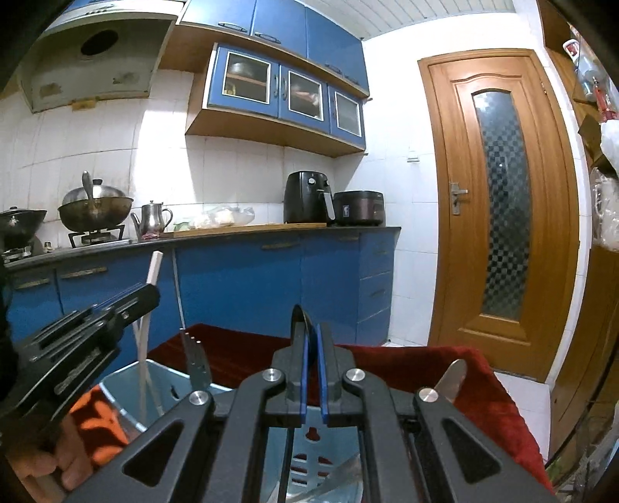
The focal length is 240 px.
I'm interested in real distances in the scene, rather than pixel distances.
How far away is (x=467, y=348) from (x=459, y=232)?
100.6 cm

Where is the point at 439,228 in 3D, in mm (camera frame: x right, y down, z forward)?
(729, -226, 1189)

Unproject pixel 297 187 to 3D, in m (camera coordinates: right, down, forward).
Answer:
(-0.066, -0.411, 1.149)

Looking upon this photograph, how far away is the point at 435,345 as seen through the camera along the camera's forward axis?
1.282 m

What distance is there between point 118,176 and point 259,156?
2.603 feet

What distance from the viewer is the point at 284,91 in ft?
3.101

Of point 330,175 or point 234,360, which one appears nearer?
point 234,360

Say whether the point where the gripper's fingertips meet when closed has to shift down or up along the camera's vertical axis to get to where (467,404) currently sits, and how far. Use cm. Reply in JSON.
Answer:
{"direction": "down", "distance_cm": 12.6}

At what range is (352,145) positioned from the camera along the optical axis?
1.341 m

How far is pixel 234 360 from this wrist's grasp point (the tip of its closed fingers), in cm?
27.4

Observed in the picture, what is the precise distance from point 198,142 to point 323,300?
1.008 metres

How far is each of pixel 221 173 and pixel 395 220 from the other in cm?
105.6

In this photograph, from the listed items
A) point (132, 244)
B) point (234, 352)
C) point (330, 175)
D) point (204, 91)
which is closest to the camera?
point (234, 352)

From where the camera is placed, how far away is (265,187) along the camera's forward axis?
51.60 inches

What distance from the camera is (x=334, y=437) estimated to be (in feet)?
0.390

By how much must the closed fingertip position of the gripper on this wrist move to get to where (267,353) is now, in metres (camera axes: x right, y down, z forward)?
(-0.073, 0.106, 0.246)

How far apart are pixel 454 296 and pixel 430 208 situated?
0.523 m

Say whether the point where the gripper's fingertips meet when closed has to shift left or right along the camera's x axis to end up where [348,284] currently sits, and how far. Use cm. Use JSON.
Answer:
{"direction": "right", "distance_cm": 18.5}

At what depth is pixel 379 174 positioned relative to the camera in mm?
1418

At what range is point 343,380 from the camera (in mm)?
78

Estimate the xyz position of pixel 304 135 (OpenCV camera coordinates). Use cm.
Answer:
(-3.4, -73.8, 116.8)

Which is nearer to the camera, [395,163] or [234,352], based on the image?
[234,352]

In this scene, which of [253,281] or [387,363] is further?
[253,281]

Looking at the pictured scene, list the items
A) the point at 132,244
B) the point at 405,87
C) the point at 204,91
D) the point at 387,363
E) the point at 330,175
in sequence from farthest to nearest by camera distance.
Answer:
1. the point at 330,175
2. the point at 405,87
3. the point at 204,91
4. the point at 132,244
5. the point at 387,363

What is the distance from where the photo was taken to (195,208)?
1.056 metres

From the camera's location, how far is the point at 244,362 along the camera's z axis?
34.2 centimetres

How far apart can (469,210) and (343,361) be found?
4.334 feet
